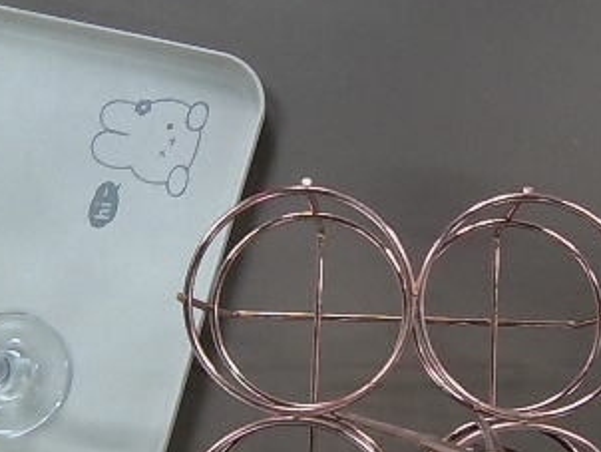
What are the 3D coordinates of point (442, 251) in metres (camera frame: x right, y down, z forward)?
(0.079, 0.014, 0.513)

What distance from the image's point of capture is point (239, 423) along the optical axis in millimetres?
512

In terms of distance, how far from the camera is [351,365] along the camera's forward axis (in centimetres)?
51.0

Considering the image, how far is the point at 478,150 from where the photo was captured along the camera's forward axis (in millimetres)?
530

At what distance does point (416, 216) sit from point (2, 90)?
26.2 cm

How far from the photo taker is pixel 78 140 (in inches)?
22.47

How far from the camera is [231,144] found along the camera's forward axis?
0.55m

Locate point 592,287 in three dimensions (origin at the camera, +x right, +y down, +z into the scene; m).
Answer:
(0.161, 0.034, 0.498)

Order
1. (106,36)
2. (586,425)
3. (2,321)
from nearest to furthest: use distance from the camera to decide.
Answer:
(586,425) < (2,321) < (106,36)

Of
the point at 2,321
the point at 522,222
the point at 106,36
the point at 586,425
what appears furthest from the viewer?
the point at 106,36

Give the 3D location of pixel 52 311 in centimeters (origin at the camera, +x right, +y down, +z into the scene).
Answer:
(-13.9, 4.9, 54.5)

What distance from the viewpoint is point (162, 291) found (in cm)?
53.8

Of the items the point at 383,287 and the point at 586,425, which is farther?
the point at 383,287

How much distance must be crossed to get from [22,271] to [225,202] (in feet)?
0.40

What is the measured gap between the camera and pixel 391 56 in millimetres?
554

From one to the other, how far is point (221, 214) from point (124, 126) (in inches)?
3.23

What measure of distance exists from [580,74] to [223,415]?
0.926 ft

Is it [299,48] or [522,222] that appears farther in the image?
[299,48]

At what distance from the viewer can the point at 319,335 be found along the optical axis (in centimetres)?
51.4

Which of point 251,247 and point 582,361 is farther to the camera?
point 251,247

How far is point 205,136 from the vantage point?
0.56 meters

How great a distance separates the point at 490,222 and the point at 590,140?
0.08 metres

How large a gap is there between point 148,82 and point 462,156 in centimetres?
19.3
